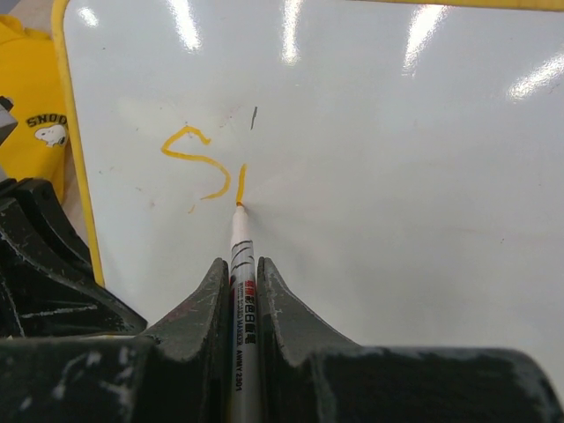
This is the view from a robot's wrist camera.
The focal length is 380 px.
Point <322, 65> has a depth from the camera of 6 inches.
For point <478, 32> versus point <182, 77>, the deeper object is point <182, 77>.
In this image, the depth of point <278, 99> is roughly 7 inches.
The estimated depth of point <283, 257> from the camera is 8 inches.
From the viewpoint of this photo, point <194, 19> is 6 inches away.
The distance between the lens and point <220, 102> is 7 inches.
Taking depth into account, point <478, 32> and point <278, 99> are 3 inches apart.
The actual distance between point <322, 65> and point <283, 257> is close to 4 inches.
